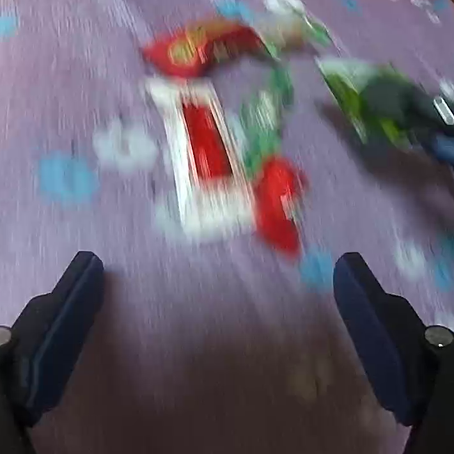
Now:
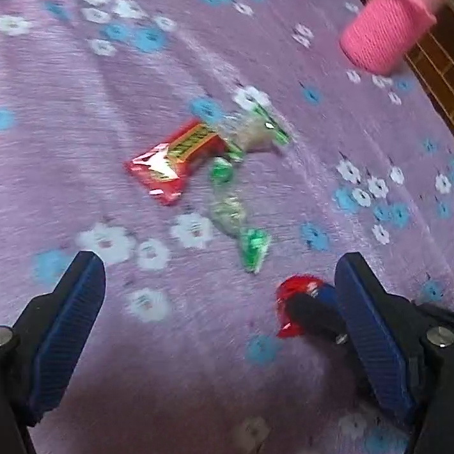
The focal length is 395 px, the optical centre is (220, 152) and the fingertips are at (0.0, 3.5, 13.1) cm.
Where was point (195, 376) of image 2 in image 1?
[238, 308]
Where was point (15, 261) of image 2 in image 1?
[15, 171]
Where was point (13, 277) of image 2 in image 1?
[12, 188]
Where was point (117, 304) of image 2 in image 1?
[139, 212]
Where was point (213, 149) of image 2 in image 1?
[244, 45]
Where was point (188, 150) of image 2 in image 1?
[217, 41]
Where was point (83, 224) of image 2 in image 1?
[96, 123]
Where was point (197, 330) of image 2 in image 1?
[239, 250]
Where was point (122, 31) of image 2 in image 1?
out of view
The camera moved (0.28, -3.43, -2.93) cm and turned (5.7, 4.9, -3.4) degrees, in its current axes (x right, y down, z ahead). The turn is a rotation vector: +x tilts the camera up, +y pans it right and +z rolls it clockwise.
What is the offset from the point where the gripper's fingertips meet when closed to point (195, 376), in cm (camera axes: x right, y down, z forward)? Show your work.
In image 1: (238, 308)
Lens distortion: too large to triangulate
Estimated depth: about 16.2 cm
Right of the camera: about -1.2 cm
Down from the camera: about 10.4 cm
Offset = (right, down, depth) - fingertips = (-1.2, 10.4, 16.2) - (0.0, 3.5, 13.1) = (-1.2, 6.9, 3.1) cm
Between the fingers? no
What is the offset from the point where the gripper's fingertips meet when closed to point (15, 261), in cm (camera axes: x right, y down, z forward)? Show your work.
In image 1: (15, 171)
Lens distortion: too large to triangulate
Estimated depth: about 15.6 cm
Right of the camera: about -9.3 cm
Down from the camera: about 4.9 cm
Offset = (right, down, depth) - fingertips = (-9.3, 4.9, 15.6) - (0.0, 3.5, 13.1) = (-9.3, 1.4, 2.5) cm
Between the fingers? no
